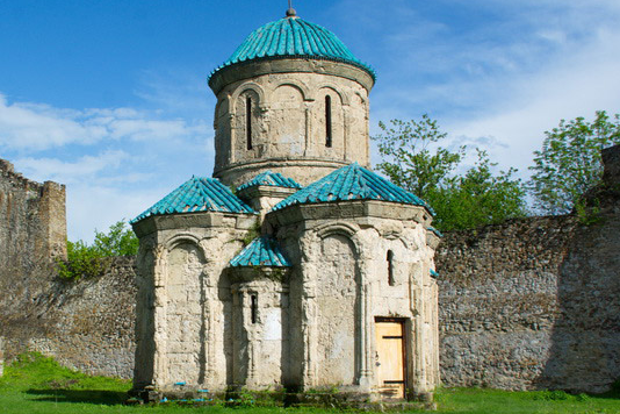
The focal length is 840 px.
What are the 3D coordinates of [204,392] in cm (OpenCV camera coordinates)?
(-180, 316, 1418)

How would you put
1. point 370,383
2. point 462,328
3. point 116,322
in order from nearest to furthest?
point 370,383, point 462,328, point 116,322

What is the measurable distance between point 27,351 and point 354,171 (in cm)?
1571

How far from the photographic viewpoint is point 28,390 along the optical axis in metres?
19.7

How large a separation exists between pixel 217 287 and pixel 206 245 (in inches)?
30.4

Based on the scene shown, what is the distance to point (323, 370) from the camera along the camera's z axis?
13.7m

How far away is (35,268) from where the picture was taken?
2702 centimetres

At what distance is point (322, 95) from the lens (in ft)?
55.3

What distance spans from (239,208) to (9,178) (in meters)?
15.7

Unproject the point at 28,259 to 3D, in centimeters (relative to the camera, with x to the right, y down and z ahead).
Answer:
(-929, 174, 2723)

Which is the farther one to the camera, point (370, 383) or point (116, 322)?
point (116, 322)

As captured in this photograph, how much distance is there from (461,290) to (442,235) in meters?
1.40

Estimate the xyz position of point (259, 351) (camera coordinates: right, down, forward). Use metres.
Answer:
(-0.86, 2.46, 14.21)

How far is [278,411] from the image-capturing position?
12967 millimetres

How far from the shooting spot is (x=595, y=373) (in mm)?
17992

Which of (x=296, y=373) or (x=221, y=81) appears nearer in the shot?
(x=296, y=373)

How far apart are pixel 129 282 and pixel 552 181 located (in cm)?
1367

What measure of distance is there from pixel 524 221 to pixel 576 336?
294 cm

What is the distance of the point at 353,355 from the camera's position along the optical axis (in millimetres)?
13539

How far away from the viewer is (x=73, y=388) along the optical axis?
2040cm

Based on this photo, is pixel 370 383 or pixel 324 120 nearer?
pixel 370 383

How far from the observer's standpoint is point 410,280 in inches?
553

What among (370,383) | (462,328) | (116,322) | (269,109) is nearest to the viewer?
(370,383)
